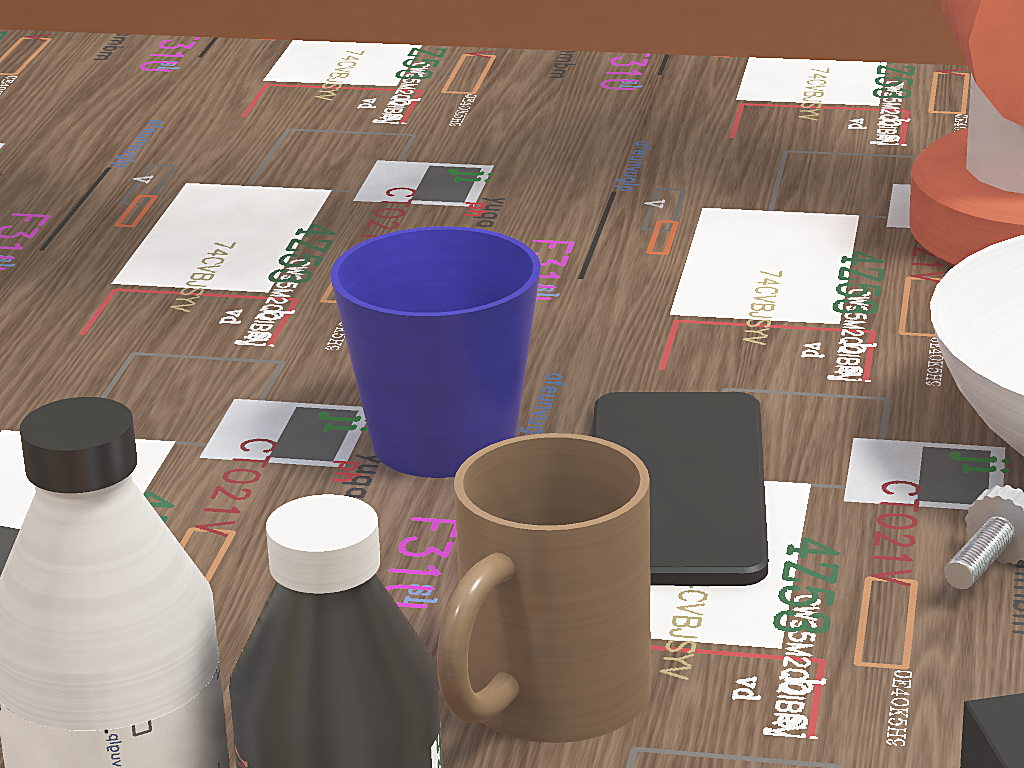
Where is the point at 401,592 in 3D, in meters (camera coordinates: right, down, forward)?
(-0.041, 0.078, 0.983)

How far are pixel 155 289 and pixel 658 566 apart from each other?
34.8 centimetres

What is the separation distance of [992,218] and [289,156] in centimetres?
37.6

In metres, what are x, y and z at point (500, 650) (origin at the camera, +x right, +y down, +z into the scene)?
(-0.004, 0.090, 0.884)

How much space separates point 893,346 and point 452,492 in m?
0.223

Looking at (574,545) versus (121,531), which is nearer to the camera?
(121,531)

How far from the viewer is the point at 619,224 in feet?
4.173

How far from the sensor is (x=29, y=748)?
72.0 centimetres

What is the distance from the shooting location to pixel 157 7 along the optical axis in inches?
155.16

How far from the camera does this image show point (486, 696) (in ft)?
2.868

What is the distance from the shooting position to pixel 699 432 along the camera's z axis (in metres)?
1.068

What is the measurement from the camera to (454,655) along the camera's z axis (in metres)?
0.846

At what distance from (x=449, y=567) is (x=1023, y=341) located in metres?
0.271

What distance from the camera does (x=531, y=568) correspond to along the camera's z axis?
86.3 centimetres

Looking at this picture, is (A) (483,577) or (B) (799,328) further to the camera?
(B) (799,328)

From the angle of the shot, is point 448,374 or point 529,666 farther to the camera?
point 448,374

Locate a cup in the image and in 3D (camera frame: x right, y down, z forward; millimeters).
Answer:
[438, 359], at (-29, -10, 1023)

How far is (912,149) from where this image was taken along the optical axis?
52.88 inches
